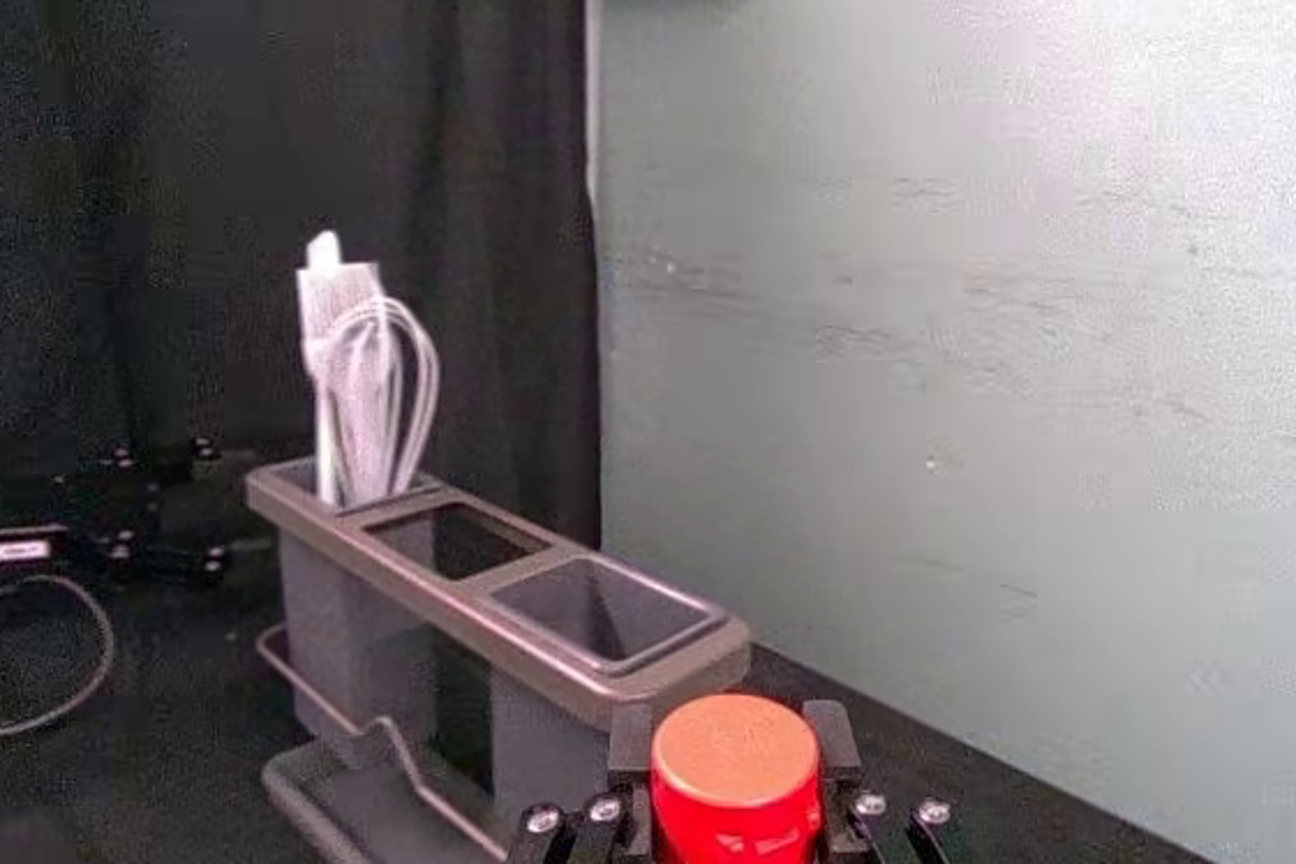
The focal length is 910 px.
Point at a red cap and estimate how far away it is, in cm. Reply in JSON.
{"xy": [735, 798], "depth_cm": 12.4}
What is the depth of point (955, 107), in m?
0.721
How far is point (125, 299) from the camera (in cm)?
83.2
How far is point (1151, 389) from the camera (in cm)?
65.8
